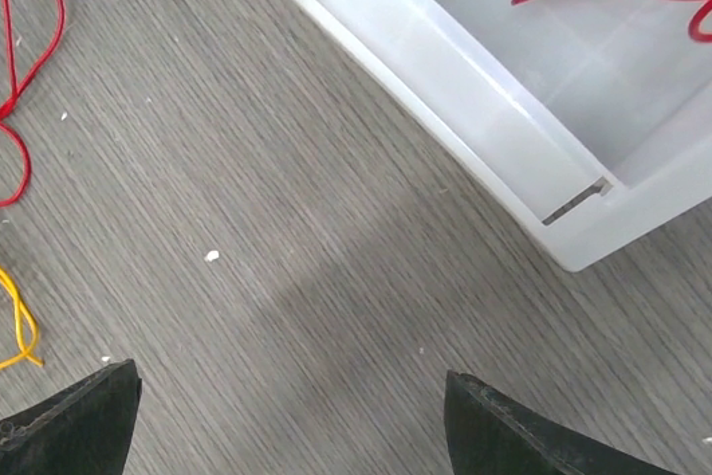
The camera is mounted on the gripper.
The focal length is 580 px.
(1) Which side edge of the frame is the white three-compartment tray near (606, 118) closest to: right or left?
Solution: right
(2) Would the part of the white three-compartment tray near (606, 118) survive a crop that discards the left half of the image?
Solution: yes
